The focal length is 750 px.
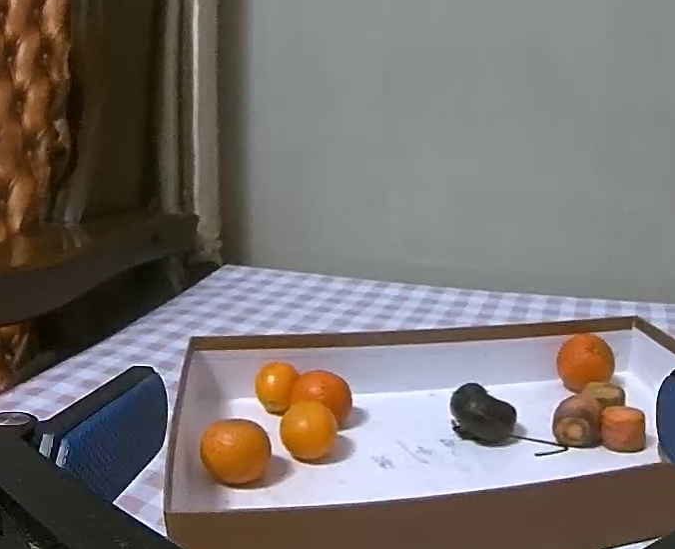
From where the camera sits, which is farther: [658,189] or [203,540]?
[658,189]

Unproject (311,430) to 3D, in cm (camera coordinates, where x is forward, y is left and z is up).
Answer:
(41.9, 1.6, -8.9)

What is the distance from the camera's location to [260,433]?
40.1 cm

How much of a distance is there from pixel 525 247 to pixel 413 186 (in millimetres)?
139

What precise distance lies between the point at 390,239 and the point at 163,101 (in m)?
0.304

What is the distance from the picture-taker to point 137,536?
0.074m

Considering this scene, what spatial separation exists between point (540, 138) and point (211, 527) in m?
0.575

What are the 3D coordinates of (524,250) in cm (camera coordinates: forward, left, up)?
(78.0, -19.9, 2.4)

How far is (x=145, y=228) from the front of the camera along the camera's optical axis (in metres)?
0.740

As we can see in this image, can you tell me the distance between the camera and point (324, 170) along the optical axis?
0.844 meters

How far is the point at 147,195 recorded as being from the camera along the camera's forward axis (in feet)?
2.730

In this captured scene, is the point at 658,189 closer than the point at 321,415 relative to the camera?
No

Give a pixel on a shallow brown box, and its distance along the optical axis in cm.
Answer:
(415, 524), 30.9 cm

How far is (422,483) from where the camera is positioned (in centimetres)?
40.1

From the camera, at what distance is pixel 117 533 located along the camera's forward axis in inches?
2.92

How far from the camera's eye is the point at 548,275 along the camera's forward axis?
77.7 cm

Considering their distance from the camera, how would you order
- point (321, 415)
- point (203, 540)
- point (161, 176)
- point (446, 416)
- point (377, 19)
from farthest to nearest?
point (161, 176), point (377, 19), point (446, 416), point (321, 415), point (203, 540)

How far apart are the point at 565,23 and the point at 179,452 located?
0.578 meters
